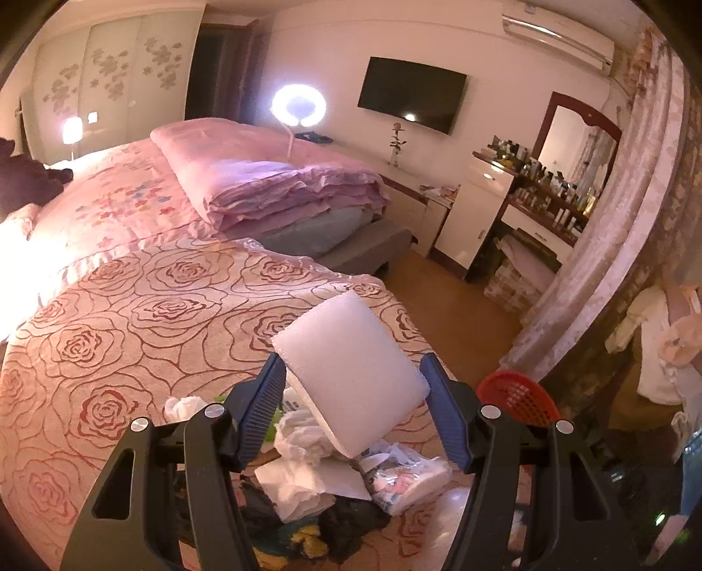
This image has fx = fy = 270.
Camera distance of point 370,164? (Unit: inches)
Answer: Around 76.6 in.
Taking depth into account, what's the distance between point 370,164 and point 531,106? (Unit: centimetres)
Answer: The distance is about 134.2 cm.
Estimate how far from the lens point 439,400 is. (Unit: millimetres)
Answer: The depth is 89 mm.
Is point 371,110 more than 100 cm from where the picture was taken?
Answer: yes
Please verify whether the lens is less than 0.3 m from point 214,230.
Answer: no
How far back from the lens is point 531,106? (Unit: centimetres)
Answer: The camera is 118.5 cm from point 531,106.
